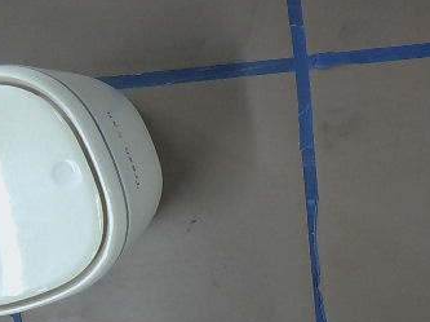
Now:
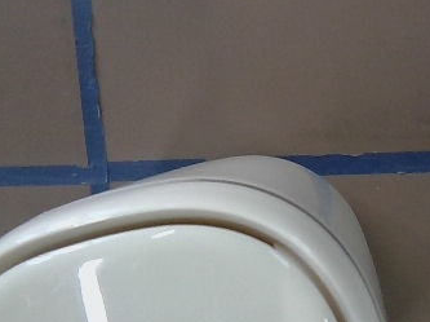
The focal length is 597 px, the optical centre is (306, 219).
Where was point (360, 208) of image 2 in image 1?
[146, 109]
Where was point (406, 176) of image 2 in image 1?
[172, 85]
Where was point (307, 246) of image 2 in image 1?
[52, 92]
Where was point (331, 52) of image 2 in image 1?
[114, 7]
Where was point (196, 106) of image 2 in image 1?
[31, 48]
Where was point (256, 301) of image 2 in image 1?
[28, 121]
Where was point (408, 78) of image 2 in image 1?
[165, 22]
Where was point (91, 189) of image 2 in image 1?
out of view
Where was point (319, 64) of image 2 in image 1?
[108, 15]
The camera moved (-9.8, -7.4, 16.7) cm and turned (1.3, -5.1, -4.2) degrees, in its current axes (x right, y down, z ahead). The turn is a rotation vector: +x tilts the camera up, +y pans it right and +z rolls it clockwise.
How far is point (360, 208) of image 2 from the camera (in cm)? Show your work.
Same point in image 1: (146, 109)
Lens distortion: small
Without the rotation = (146, 109) rotated by (-1.3, 5.1, 4.2) degrees = (210, 116)
Disparity in x = 210 − 360 = -150 px
Pixels from centre = 210 − 306 = -96 px
Depth = (focal length × move right − pixels from centre × move ahead) ÷ disparity = (597 × (-9.8) − (-96) × 16.7) ÷ (-150) = (-5850.6 − (-1603.2)) ÷ (-150) = -4247.4 ÷ (-150) = 28.3 cm
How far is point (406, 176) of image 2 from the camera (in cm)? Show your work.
Same point in image 1: (172, 85)
Lens distortion: small
Without the rotation = (172, 85) rotated by (-1.3, 5.1, 4.2) degrees = (237, 94)
Disparity in x = 237 − 406 = -169 px
Pixels from centre = 237 − 306 = -69 px
Depth = (focal length × move right − pixels from centre × move ahead) ÷ disparity = (597 × (-9.8) − (-69) × 16.7) ÷ (-169) = (-5850.6 − (-1152.3)) ÷ (-169) = -4698.3 ÷ (-169) = 27.8 cm
